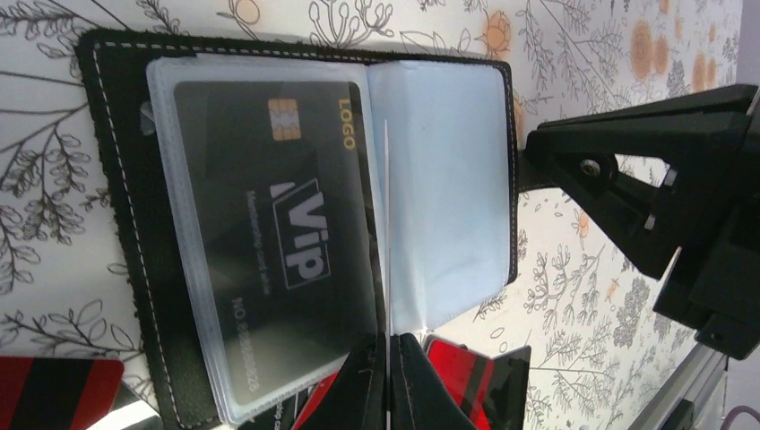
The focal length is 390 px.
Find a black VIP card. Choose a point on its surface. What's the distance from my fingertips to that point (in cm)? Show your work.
Where the fingertips would meet: at (389, 354), depth ≈ 9.5 cm
Black VIP card: at (272, 133), depth ≈ 10.5 cm
Ahead = object depth - fingertip depth = 10.5 - 9.5 = 1.0 cm
Right of the fingertips ≈ -3.1 cm
Down from the fingertips ≈ -5.6 cm
Straight-line distance = √(ahead² + right² + down²) = √(1.0² + (-3.1)² + (-5.6)²) = 6.5 cm
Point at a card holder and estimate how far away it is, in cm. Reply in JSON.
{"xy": [115, 53], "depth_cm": 8.8}
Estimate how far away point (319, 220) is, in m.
0.117
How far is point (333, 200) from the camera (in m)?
0.119
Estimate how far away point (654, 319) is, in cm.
35.7
